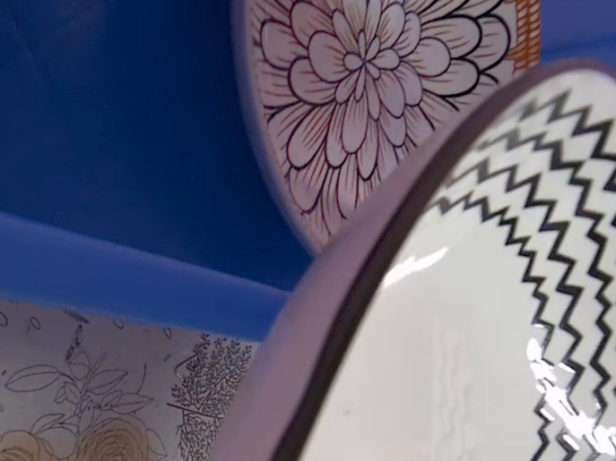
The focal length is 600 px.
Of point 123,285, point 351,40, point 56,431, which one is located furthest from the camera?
point 351,40

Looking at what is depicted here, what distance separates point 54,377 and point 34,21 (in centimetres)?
10.8

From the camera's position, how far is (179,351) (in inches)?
9.49

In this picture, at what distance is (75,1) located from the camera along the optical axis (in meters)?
0.20

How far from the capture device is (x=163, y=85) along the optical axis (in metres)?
0.23

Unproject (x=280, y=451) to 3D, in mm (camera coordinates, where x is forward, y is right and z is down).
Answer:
(63, -3, 22)

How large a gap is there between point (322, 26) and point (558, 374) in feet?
0.54

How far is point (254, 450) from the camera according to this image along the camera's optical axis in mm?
66

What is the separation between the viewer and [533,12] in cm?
36.2

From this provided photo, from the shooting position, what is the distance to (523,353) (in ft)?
0.64

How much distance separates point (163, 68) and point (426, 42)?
0.16 meters

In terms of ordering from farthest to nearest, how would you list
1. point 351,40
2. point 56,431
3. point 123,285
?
point 351,40
point 56,431
point 123,285

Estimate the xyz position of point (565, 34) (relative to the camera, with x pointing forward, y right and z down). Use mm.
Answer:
(385, 126, -89)

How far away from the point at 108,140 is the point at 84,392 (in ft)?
0.28

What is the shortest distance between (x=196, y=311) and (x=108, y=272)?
23 mm

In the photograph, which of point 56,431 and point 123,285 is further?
point 56,431

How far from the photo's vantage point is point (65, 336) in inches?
7.85

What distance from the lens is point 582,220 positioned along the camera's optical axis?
17.2 cm

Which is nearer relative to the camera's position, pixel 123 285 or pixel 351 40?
pixel 123 285

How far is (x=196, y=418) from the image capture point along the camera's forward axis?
0.25 m

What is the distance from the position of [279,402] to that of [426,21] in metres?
0.30

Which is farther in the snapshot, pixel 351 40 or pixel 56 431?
pixel 351 40

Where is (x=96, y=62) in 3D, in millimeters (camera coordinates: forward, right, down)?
(206, -72, -52)
